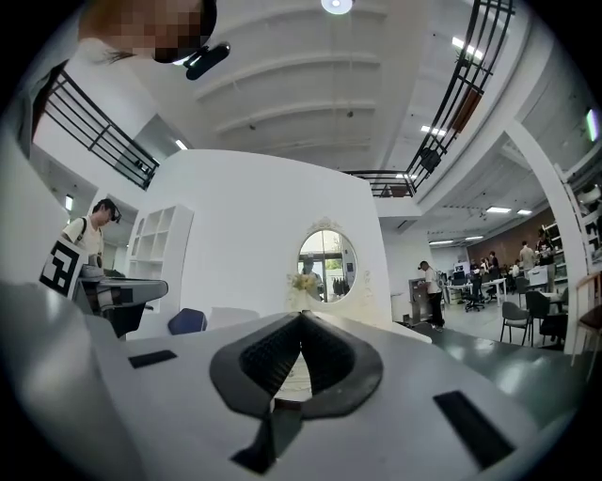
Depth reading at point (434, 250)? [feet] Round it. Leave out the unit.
13
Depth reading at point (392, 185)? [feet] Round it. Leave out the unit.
10
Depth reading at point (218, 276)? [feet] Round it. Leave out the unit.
4
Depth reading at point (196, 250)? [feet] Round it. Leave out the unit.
4
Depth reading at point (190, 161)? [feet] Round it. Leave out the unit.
6
